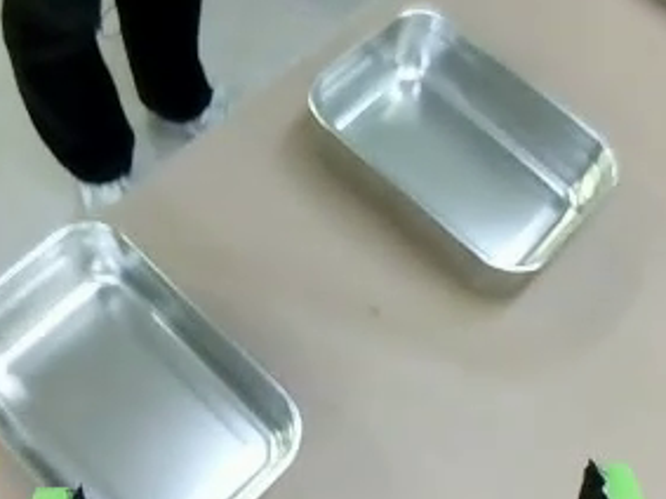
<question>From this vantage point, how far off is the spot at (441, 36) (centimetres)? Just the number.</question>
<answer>57.1</answer>
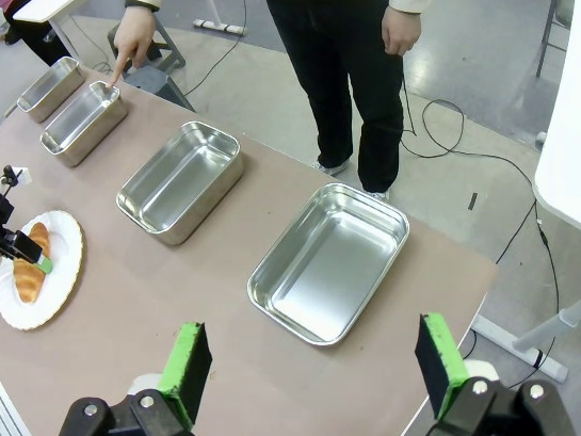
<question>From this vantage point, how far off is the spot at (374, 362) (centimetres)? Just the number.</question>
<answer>41.4</answer>
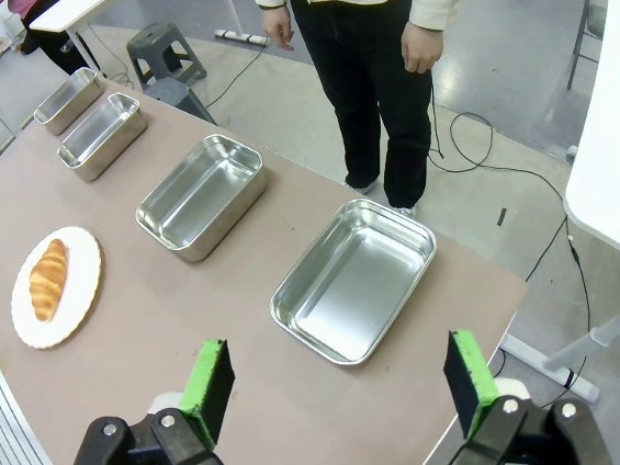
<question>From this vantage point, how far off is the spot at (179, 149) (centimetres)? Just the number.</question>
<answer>67.7</answer>
